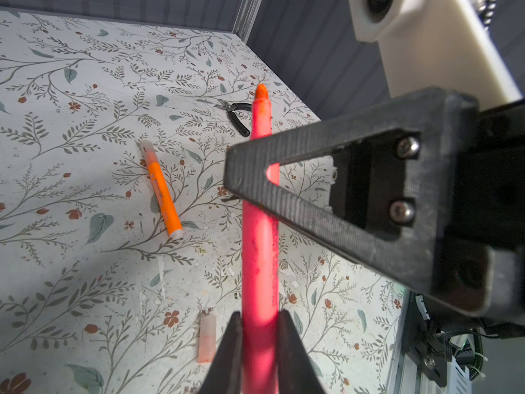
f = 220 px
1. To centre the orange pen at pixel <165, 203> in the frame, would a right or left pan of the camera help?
left
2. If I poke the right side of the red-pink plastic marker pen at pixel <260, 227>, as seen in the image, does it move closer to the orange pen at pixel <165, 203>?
yes
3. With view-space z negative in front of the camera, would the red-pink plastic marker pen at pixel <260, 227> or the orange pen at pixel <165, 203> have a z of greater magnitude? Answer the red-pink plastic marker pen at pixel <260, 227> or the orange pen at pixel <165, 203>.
the orange pen
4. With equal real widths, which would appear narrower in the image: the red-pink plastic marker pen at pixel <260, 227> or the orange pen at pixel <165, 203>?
the orange pen
